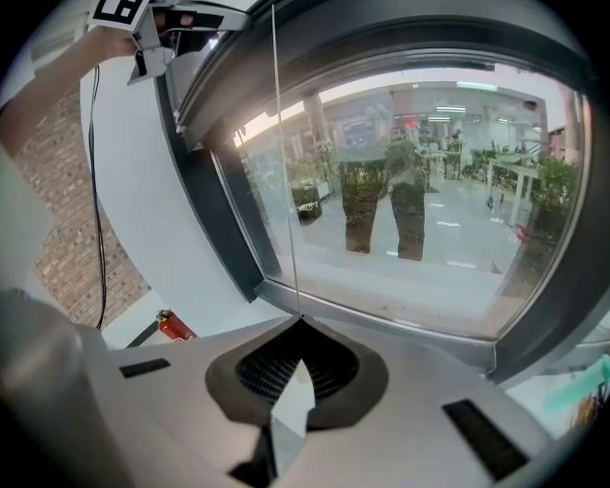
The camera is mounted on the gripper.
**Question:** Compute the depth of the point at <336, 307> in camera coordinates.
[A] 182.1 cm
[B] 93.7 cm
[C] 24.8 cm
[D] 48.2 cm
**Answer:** D

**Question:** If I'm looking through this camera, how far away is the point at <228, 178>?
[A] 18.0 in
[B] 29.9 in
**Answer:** A

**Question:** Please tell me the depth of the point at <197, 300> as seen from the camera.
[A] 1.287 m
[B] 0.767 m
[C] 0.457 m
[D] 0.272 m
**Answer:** C

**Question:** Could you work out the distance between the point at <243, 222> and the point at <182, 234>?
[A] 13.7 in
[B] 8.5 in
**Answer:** B

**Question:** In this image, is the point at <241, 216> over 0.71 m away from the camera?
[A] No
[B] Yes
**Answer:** A

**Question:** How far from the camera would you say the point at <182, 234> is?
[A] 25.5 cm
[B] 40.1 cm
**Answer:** B

